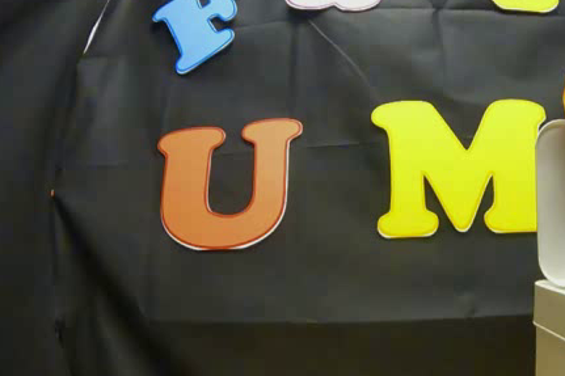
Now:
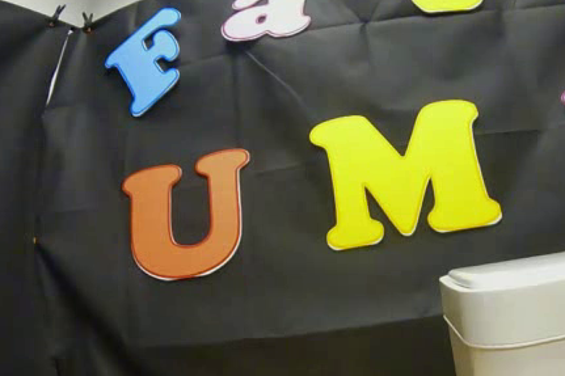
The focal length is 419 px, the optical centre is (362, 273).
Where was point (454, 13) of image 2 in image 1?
[528, 14]
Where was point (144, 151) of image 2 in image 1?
[186, 110]
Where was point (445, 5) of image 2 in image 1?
[520, 4]
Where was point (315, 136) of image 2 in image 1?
[377, 117]
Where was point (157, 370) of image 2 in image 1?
[173, 345]
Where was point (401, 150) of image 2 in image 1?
[466, 142]
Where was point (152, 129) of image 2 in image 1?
[198, 88]
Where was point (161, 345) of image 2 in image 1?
[181, 320]
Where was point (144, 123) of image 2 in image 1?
[189, 82]
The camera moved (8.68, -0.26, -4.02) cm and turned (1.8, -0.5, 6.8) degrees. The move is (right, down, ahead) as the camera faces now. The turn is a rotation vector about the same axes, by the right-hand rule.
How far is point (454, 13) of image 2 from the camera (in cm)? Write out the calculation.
Same point in image 1: (528, 14)
Lens distortion: too large to triangulate
Depth by eye: about 76.7 cm
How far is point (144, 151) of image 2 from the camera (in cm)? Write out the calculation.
Same point in image 1: (186, 110)
Lens distortion: too large to triangulate
Depth by eye: about 77.0 cm
